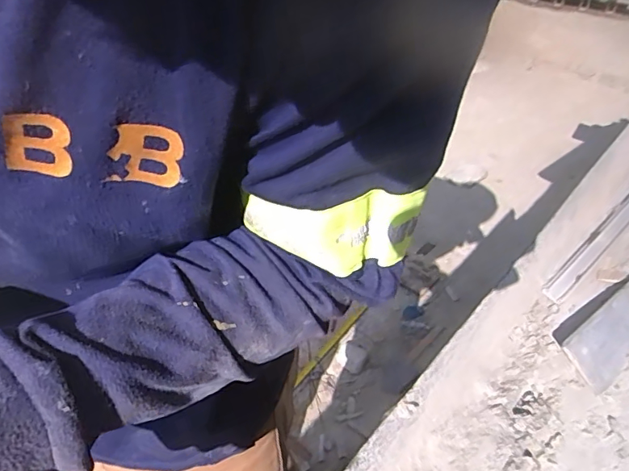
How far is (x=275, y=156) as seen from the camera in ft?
0.747

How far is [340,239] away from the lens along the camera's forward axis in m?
0.262

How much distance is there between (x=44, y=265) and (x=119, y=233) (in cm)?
5.2

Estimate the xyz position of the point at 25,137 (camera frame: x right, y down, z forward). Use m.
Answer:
(-0.109, -0.037, 0.187)

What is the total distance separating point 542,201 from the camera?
2316 mm

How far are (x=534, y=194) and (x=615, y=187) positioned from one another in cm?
196.9

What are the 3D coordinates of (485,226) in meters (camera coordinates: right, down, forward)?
(0.728, -0.039, 2.106)

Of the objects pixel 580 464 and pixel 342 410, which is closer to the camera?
pixel 580 464

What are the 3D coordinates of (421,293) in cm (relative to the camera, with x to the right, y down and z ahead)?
(39.3, 21.6, 182.7)

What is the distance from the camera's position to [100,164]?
0.199m

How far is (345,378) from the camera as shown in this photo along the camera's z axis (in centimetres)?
154.9

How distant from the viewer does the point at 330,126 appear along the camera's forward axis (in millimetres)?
204

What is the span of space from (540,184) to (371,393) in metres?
1.461

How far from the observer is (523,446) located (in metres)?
0.265

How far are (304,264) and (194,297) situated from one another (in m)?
0.063

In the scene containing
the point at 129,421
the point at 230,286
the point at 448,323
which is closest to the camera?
the point at 129,421

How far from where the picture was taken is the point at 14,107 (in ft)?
0.568

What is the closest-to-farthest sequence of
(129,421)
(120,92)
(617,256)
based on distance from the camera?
(120,92), (129,421), (617,256)

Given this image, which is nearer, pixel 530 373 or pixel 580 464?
pixel 580 464

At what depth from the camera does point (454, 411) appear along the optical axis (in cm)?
28.4

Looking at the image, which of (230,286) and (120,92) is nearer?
(120,92)

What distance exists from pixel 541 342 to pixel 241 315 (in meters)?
0.201
